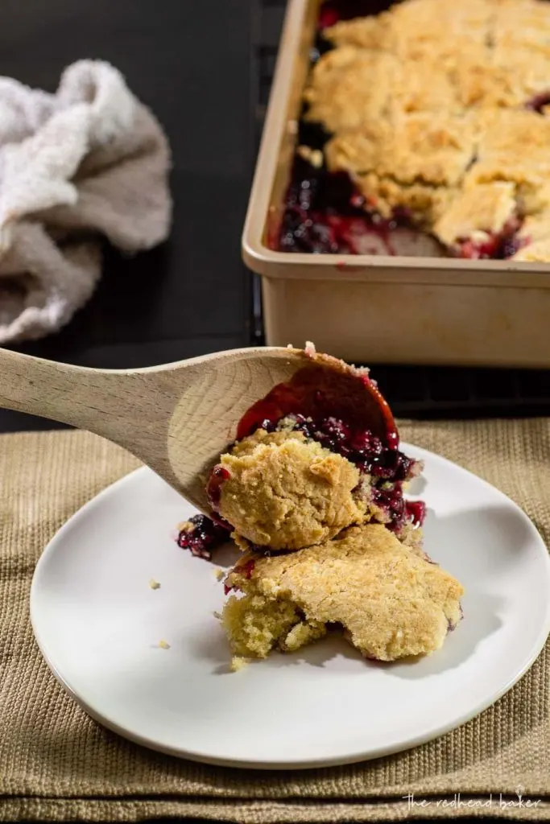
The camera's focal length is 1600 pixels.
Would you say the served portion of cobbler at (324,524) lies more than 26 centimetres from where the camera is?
yes
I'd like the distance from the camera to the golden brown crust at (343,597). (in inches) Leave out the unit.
22.8
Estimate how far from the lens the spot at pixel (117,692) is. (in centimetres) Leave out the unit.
57.2
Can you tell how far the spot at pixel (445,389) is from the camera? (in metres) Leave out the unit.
0.763
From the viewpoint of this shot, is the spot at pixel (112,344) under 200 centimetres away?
yes
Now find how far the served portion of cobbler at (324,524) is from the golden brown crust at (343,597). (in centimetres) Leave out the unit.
3.4
